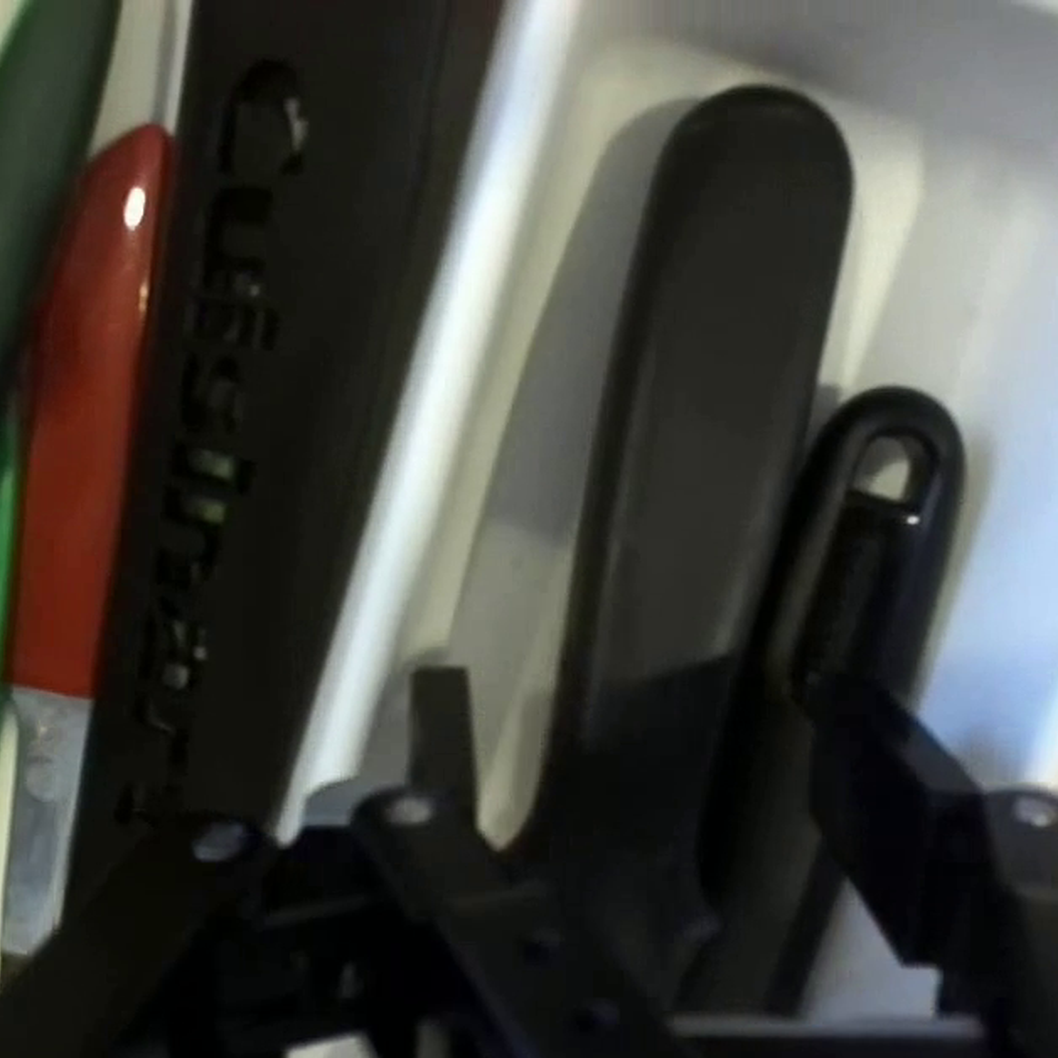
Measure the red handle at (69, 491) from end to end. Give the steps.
Real span ≈ 8.4 cm
Opposite edges: (44, 690), (115, 142)
Apparent span = √((115 - 44)² + (690 - 142)²) = 553 px
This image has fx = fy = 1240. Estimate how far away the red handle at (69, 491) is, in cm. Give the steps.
Distance = focal length × real span / apparent span = 1240 × 8.4 / 553 = 18.8 cm
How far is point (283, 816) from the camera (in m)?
0.179
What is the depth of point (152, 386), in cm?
18.5
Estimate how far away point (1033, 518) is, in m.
0.177
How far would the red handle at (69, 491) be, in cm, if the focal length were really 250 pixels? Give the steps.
Distance = focal length × real span / apparent span = 250 × 8.4 / 553 = 3.8 cm
